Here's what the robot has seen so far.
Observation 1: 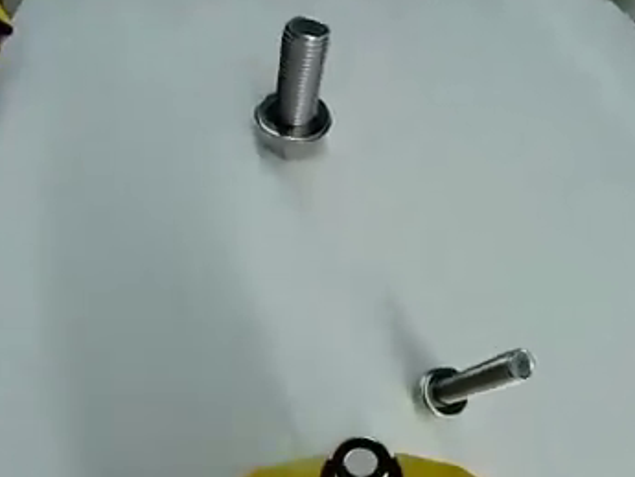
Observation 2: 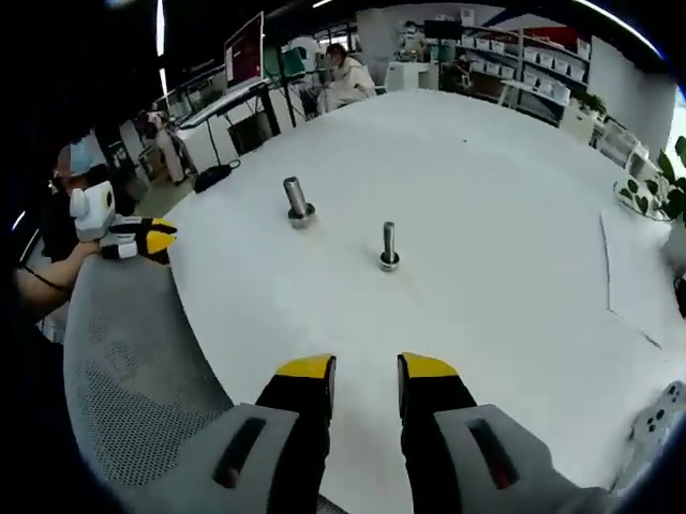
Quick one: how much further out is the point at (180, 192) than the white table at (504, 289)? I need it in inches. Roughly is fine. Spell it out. eighty-two inches
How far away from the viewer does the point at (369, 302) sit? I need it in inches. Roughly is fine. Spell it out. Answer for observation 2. nine inches
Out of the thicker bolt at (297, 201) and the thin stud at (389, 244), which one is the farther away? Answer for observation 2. the thicker bolt
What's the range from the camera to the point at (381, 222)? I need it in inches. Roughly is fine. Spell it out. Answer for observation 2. eleven inches
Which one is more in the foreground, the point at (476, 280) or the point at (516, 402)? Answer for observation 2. the point at (516, 402)
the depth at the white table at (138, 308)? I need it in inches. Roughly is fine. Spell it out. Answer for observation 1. six inches
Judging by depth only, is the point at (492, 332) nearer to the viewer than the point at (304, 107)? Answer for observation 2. yes
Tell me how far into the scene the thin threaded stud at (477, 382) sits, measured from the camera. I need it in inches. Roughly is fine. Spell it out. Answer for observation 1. four inches
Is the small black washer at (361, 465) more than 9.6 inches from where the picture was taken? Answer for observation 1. no
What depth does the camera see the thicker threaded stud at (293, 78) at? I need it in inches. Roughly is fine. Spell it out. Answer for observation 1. six inches
